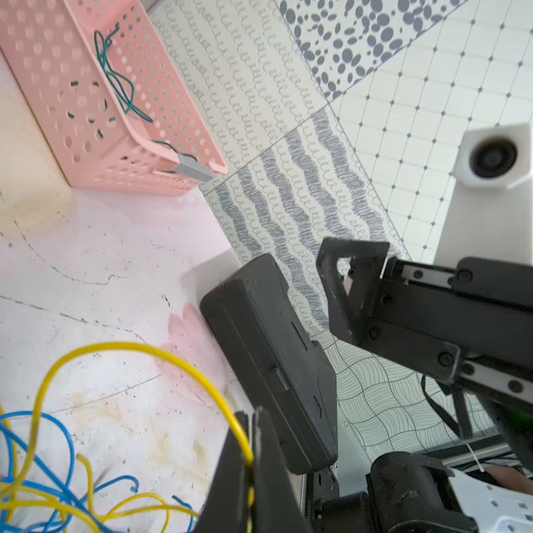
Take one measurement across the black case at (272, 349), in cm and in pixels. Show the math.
Actual size ≈ 23.0 cm
Opposite edges: (232, 275), (333, 462)
Apparent size = sqrt((333 - 232)^2 + (462 - 275)^2) = 213 px
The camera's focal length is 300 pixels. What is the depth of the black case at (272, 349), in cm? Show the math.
Depth = focal length * actual size / apparent size = 300 * 23.0 / 213 = 32.4 cm
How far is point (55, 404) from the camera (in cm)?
17.6
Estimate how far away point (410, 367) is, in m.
0.17
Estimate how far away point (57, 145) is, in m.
0.26
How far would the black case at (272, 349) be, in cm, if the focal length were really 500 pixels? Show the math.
Depth = focal length * actual size / apparent size = 500 * 23.0 / 213 = 54.0 cm
